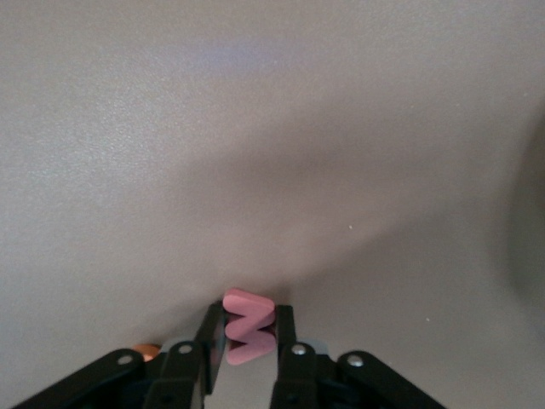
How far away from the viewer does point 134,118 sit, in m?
0.143 m
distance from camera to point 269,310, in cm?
15.1 cm
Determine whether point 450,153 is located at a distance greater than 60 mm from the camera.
Yes
